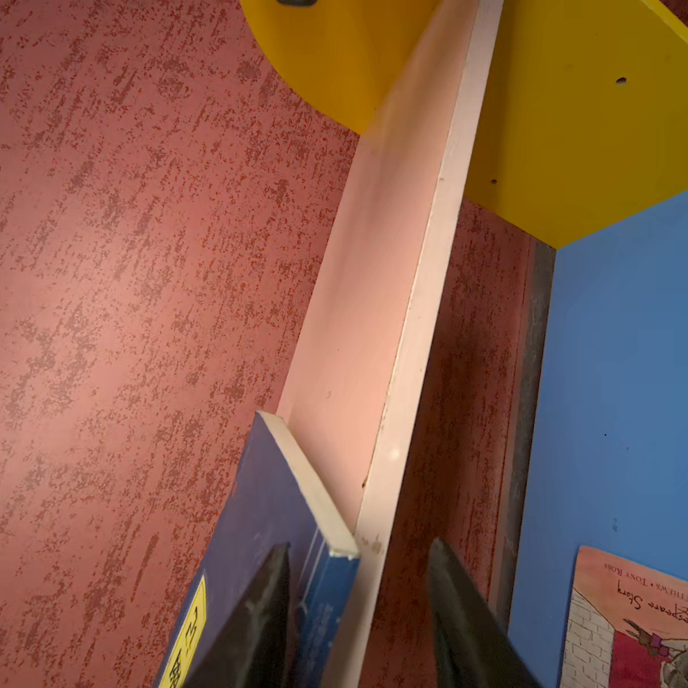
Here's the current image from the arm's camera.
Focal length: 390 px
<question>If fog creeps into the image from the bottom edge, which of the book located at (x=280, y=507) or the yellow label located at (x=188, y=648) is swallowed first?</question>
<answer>The yellow label.</answer>
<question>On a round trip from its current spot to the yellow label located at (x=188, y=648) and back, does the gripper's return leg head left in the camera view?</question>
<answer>No.</answer>
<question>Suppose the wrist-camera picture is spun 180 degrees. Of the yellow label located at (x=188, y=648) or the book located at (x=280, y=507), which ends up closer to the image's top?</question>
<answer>The yellow label.</answer>
